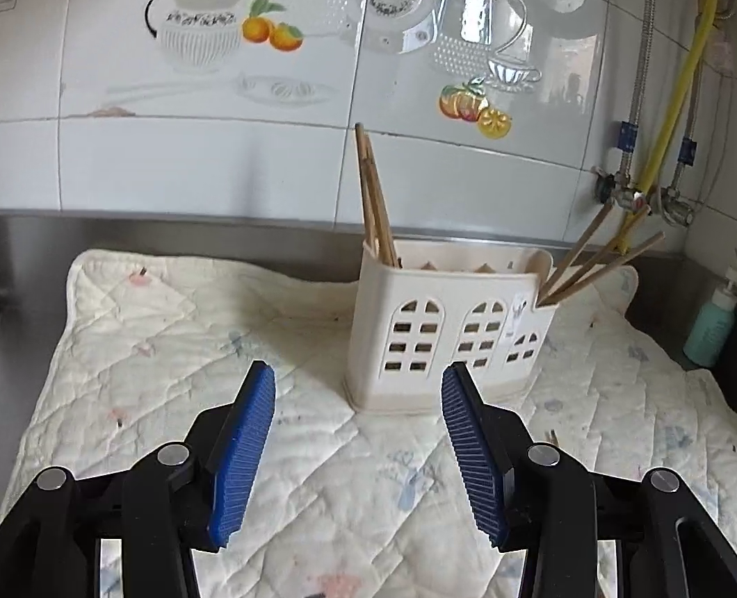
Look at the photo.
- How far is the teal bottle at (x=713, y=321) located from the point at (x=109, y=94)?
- approx. 87.1 centimeters
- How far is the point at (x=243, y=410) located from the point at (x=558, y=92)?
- approx. 54.7 centimeters
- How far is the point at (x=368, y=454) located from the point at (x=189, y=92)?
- approx. 38.9 centimeters
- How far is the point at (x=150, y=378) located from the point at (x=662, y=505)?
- approx. 39.5 centimeters
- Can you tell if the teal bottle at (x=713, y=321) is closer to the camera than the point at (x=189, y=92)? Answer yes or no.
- no
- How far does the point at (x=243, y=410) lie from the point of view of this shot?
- approx. 9.3 centimeters
